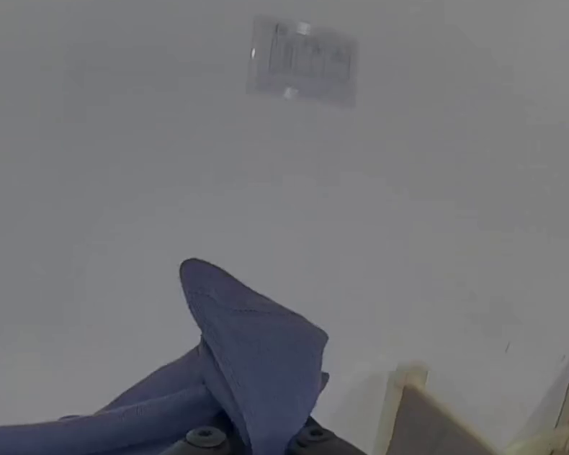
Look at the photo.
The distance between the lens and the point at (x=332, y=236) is 83.9 centimeters.
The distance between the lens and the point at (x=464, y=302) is 96.6 centimeters.
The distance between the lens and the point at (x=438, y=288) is 93.4 centimeters.
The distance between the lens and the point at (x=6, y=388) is 66.5 centimeters.
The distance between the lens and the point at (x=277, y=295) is 81.6 centimeters.
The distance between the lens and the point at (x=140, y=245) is 72.8 centimeters.
